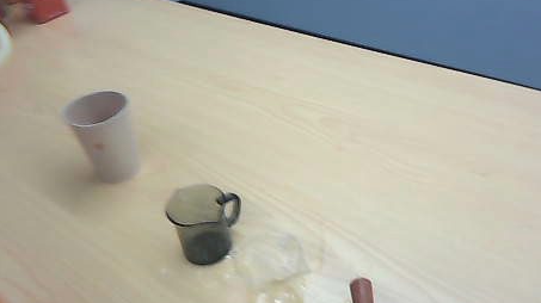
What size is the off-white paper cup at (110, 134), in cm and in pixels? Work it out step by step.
Actual span ≈ 11.0 cm
Endpoints: (87, 94), (134, 174)
Span in pixels = √((134 − 87)² + (174 − 94)²) = 93 px
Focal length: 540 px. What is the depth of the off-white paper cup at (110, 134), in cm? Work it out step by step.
Distance = focal length × actual span / span in pixels = 540 × 11.0 / 93 = 63.9 cm
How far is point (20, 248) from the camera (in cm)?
59.2
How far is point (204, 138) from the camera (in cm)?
71.0
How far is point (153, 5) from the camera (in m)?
1.074
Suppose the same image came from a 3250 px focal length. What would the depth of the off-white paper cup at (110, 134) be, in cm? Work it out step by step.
Distance = focal length × actual span / span in pixels = 3250 × 11.0 / 93 = 384.4 cm
